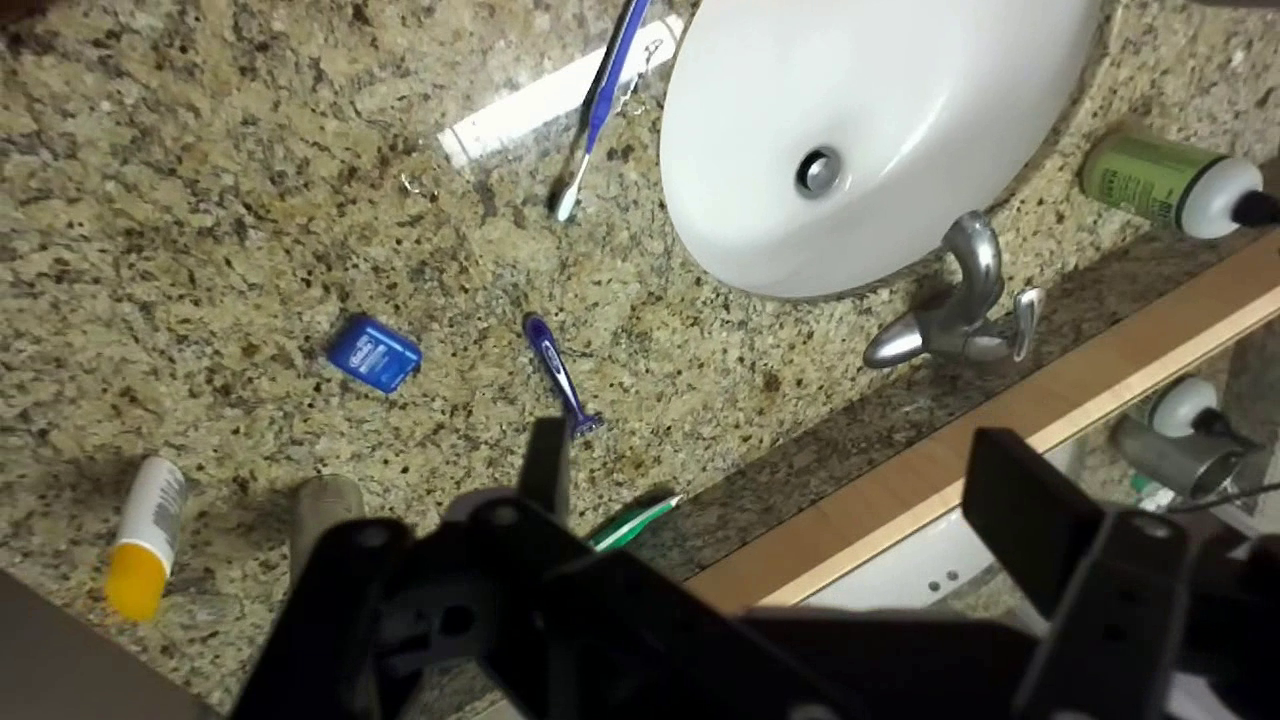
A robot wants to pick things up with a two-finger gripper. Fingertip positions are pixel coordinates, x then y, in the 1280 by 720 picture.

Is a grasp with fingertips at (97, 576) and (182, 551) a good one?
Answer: Yes

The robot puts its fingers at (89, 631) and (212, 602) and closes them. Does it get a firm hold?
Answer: No

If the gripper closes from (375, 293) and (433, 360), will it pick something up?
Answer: No

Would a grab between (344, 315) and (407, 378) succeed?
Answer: Yes

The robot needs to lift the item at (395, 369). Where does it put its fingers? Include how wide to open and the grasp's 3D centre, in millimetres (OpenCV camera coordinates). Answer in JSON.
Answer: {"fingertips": [[349, 381], [403, 317]], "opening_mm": 61, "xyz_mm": [-184, -10, 513]}

